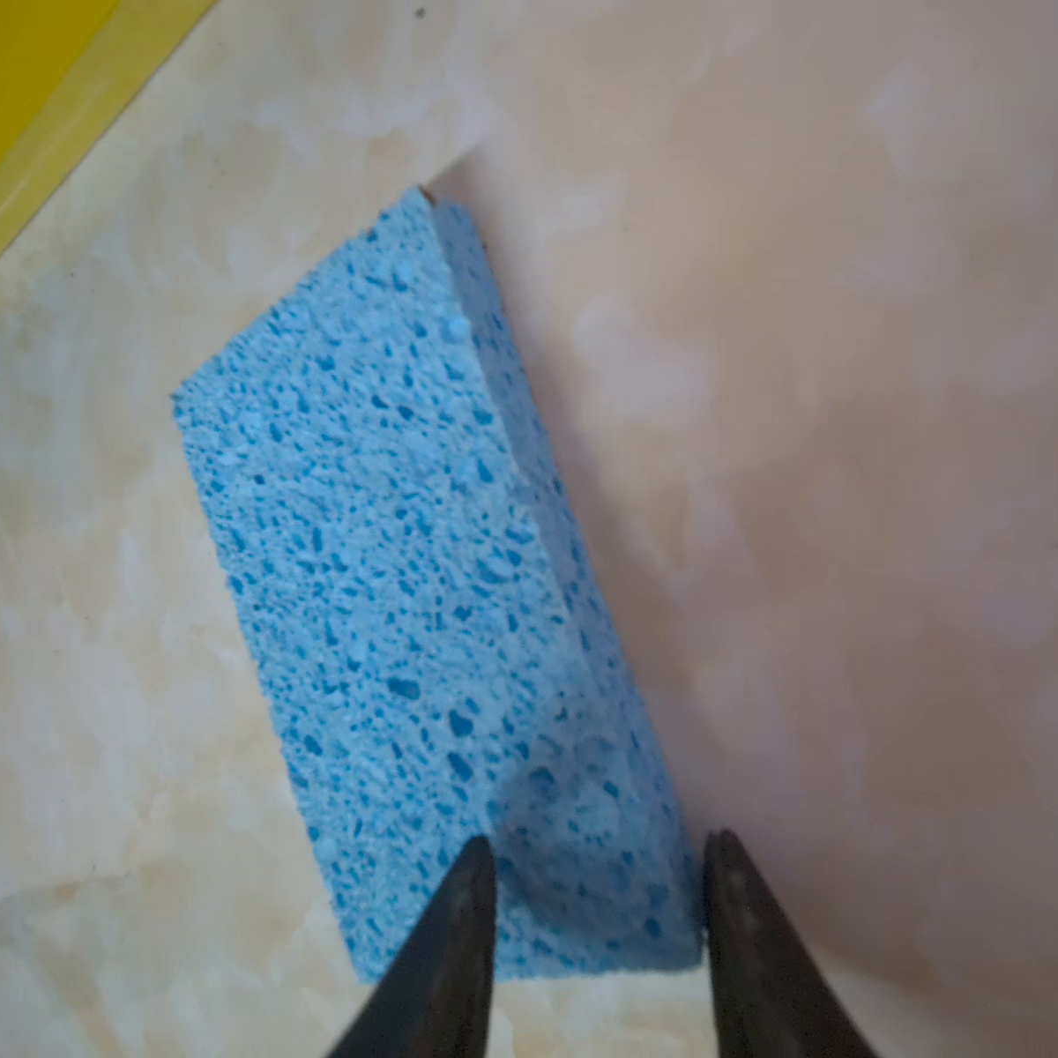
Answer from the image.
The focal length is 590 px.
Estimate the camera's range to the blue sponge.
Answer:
Close to 9.9 cm.
